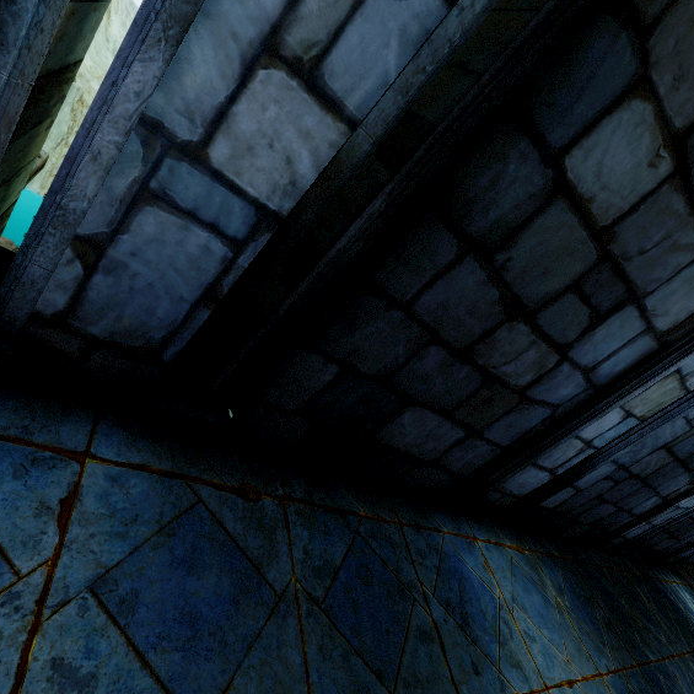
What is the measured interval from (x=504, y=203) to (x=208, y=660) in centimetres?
223

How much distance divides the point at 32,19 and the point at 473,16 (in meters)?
1.30

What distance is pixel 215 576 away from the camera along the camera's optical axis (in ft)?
5.69

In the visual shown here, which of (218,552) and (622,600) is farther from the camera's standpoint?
(622,600)

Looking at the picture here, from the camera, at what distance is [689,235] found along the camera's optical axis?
2.18m

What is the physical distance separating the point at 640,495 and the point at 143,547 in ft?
18.9

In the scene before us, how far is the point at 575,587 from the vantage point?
4408mm

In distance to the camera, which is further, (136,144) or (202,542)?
(202,542)

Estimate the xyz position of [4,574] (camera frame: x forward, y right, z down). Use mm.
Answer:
(1271, -1097, 726)

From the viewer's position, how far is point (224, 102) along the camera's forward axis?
50.4 inches

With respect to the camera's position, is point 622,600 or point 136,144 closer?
point 136,144

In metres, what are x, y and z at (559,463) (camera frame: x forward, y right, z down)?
(3.76, 2.02, 1.10)

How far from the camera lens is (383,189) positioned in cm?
163

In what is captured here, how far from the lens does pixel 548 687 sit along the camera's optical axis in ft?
9.34

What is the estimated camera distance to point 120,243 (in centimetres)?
149

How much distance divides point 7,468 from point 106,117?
1.30m

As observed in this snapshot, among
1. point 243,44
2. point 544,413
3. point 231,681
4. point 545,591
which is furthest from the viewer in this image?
point 545,591

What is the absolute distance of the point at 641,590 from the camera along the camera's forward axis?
6.14 m

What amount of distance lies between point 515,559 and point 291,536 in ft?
9.07

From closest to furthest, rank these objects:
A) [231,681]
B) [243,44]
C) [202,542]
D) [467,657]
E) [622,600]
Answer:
[243,44]
[231,681]
[202,542]
[467,657]
[622,600]

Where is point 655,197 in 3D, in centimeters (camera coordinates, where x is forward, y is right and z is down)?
(195, 154, -75)

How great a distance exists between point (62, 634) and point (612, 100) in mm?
2782

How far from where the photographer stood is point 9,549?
1.32 metres
